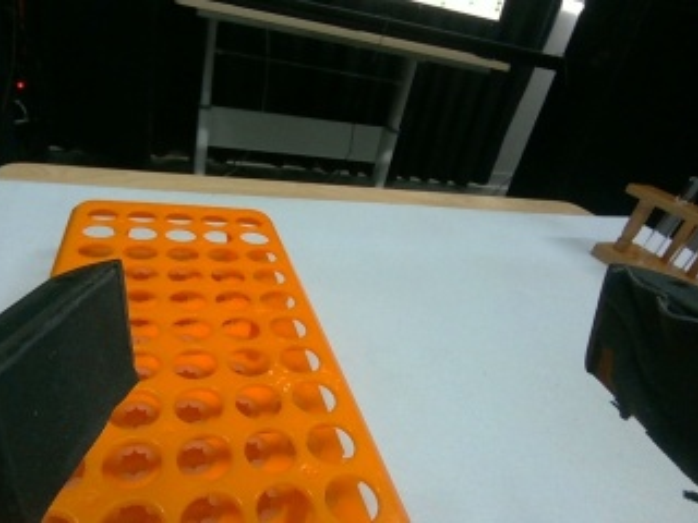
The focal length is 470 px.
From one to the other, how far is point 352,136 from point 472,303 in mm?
1636

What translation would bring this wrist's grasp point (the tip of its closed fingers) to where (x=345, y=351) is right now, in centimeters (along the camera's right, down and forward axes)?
(-0.4, 4.9, 18.1)

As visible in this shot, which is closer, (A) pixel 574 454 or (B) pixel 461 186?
(A) pixel 574 454

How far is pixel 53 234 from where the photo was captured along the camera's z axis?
0.326 meters

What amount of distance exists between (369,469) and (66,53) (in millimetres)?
1923

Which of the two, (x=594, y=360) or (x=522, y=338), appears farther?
(x=522, y=338)

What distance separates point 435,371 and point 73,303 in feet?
0.854

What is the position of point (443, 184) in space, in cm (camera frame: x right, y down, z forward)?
(52.6, -43.4, 270.2)

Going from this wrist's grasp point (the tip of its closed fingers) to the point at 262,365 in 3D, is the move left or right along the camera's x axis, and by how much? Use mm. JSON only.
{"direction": "left", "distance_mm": 39}

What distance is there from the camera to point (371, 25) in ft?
3.954

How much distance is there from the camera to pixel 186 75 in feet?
6.340

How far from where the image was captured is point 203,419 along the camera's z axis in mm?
173

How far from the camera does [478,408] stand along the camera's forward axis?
0.922 feet

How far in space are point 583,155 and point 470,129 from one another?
4.021 feet

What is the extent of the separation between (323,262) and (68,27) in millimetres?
1693

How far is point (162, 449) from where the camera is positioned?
150 millimetres

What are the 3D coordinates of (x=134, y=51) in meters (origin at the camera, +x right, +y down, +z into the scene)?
(-0.689, -0.675, 1.458)

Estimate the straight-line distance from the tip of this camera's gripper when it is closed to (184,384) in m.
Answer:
0.100

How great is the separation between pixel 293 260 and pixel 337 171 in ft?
6.824

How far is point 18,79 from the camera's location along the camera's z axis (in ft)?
5.338

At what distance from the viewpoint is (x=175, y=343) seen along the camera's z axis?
0.194 meters

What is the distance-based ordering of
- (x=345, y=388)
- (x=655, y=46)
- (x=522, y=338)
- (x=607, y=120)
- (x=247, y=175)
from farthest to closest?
(x=247, y=175) > (x=607, y=120) > (x=655, y=46) > (x=522, y=338) > (x=345, y=388)

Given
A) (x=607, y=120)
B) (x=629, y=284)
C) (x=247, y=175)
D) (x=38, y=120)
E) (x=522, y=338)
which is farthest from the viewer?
(x=247, y=175)

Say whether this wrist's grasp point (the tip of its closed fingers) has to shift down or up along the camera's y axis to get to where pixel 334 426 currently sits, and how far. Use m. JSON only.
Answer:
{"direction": "down", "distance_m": 0.056}

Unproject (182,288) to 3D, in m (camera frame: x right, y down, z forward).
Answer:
(-0.083, 0.014, 0.229)

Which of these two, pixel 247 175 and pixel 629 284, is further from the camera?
pixel 247 175

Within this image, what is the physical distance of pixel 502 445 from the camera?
0.851 feet
